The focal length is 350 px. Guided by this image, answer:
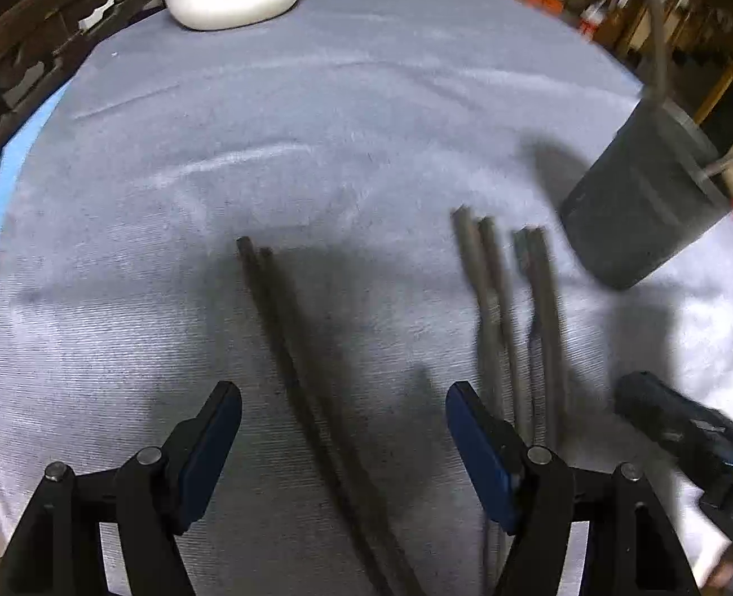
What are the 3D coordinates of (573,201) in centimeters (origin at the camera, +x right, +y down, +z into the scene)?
(13.1, -6.0, 18.5)

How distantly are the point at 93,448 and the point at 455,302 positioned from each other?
0.190m

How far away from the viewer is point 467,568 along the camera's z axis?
0.116 meters

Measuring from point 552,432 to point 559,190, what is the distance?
0.162m

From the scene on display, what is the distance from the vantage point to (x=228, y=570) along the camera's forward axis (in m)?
0.103

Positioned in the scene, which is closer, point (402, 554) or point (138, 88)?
point (402, 554)

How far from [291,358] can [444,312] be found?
2.90 inches

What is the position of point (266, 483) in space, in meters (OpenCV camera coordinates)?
(-0.039, 0.076, 0.123)

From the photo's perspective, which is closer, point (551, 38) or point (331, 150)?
point (331, 150)

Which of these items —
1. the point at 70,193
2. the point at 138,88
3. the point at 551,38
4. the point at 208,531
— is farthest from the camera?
the point at 551,38

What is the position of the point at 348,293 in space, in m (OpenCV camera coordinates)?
(-0.008, -0.002, 0.160)

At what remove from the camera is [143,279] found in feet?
0.487

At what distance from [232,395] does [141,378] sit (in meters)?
0.065

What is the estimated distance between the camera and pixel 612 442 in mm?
146

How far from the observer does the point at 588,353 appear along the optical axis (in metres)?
0.164

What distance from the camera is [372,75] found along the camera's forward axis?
0.770ft

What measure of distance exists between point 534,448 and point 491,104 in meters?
0.264

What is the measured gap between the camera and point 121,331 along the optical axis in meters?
0.137

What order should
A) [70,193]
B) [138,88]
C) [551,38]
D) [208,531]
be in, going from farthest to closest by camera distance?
[551,38] > [138,88] > [70,193] > [208,531]

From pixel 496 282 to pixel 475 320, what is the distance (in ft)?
0.081

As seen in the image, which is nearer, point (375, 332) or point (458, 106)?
point (375, 332)

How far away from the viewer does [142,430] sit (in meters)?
0.122

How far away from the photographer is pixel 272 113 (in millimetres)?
204
